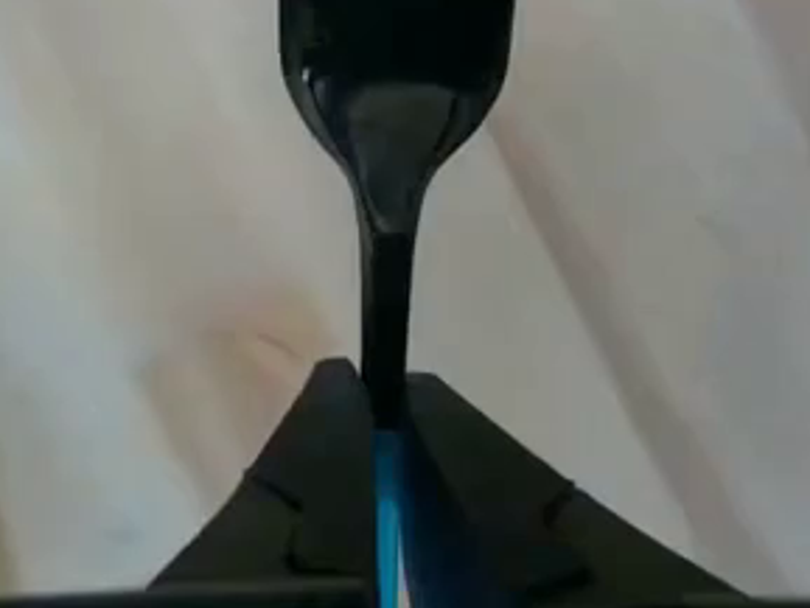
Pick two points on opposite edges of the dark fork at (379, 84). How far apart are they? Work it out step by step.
Physical size ≈ 2.3 cm
Endpoints: (287, 84), (500, 84)
Size in pixels = 500 − 287 = 213 px
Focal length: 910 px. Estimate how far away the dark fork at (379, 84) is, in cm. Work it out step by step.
Distance = focal length × physical size ÷ size in pixels = 910 × 2.3 ÷ 213 = 9.8 cm
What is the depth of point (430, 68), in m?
0.096
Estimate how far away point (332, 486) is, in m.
0.075
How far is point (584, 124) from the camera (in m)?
0.160
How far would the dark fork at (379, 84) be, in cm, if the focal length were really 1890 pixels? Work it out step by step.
Distance = focal length × physical size ÷ size in pixels = 1890 × 2.3 ÷ 213 = 20.4 cm
